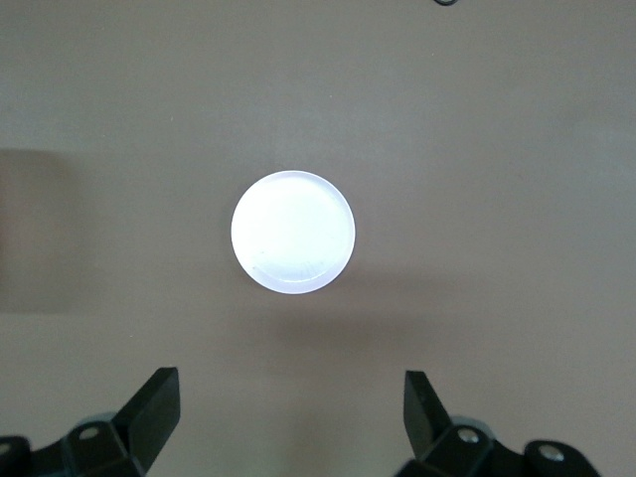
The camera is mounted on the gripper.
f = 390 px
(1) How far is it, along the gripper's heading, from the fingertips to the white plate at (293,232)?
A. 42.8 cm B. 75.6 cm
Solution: A. 42.8 cm
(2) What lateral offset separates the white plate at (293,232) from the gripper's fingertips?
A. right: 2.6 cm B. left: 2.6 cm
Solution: B. left: 2.6 cm
